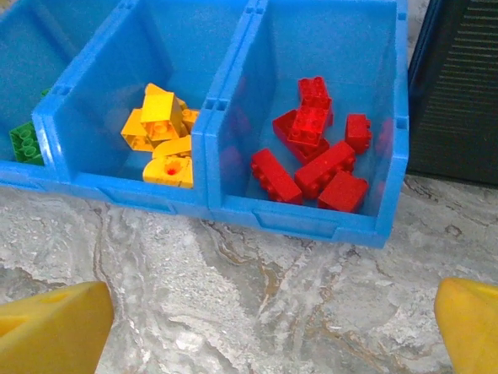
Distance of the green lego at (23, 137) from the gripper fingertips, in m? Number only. 0.439
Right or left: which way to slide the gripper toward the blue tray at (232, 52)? left
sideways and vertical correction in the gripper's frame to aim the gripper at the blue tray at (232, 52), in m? left 0.035 / up 0.042
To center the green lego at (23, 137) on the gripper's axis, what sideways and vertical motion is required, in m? left 0.304 / down 0.060
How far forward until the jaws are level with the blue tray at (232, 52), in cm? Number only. 25.4
